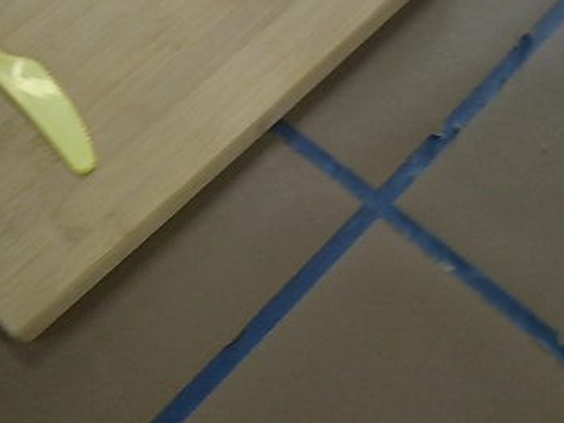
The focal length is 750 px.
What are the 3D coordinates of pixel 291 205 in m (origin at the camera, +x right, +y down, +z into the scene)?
(0.005, -0.003, 0.367)

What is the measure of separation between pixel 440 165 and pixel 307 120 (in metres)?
0.071

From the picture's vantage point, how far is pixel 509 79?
1.276 ft

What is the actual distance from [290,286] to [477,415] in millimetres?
100

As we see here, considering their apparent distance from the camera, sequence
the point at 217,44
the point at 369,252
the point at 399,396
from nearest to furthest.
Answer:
the point at 399,396 → the point at 369,252 → the point at 217,44

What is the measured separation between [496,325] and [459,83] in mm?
128

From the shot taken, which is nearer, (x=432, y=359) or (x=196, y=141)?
(x=432, y=359)

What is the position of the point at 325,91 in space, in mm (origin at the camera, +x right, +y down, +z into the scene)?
(23, -63, 390)

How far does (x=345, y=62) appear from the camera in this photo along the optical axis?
39.6cm

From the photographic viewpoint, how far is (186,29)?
0.387 meters

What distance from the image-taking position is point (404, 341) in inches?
13.39

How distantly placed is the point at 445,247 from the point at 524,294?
41mm

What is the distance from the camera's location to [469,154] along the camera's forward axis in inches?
14.72

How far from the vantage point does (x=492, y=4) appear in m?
0.408

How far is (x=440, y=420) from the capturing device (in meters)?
0.327

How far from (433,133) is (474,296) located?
0.282 feet

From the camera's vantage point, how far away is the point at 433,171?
37.1 centimetres

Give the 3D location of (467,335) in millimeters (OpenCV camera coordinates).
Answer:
(84, 56, 340)

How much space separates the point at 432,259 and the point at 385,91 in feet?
0.308

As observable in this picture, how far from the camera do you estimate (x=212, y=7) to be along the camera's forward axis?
0.391 m

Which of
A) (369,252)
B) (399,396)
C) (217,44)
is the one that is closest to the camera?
(399,396)

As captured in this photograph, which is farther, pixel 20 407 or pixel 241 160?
pixel 241 160
